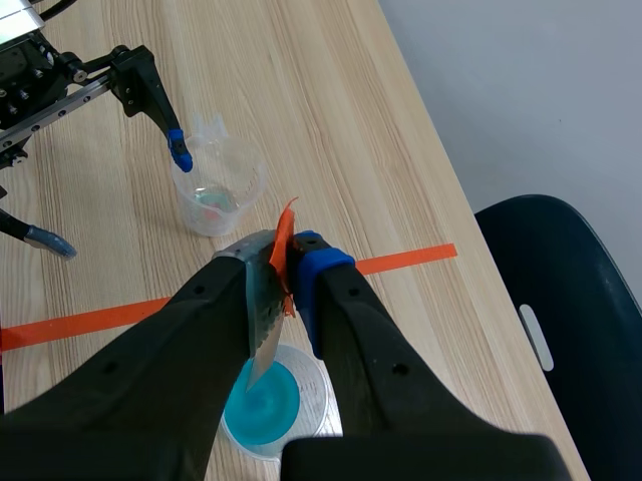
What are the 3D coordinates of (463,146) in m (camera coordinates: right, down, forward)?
(0.382, -0.257, 1.095)

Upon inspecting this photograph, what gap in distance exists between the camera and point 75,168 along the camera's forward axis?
1.419 ft

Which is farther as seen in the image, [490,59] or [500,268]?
[490,59]

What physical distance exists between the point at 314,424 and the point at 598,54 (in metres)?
0.882

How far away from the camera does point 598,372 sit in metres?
0.552

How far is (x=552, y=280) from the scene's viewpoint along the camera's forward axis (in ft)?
1.982

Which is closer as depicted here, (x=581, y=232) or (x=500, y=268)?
(x=581, y=232)

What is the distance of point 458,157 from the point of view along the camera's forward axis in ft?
3.708

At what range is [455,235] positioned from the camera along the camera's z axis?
0.583 metres

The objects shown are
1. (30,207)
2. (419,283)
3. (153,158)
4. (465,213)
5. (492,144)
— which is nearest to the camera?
(30,207)

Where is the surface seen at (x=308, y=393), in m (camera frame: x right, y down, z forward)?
(-0.020, 0.163, 0.413)

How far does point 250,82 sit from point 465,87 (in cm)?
61.1

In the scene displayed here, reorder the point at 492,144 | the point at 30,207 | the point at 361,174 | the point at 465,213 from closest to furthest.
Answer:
the point at 30,207 < the point at 361,174 < the point at 465,213 < the point at 492,144

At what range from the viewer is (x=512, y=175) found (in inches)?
43.68

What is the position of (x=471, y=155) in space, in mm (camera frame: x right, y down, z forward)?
(409, -234, 1107)

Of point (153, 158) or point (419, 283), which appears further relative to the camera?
point (419, 283)

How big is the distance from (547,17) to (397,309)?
0.692 meters

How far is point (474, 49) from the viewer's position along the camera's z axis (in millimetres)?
871

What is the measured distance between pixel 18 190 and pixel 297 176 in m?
0.310

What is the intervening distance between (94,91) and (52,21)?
0.321 metres

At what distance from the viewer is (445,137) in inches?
42.94

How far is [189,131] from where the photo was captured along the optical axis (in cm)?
50.0

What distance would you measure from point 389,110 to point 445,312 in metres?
0.332
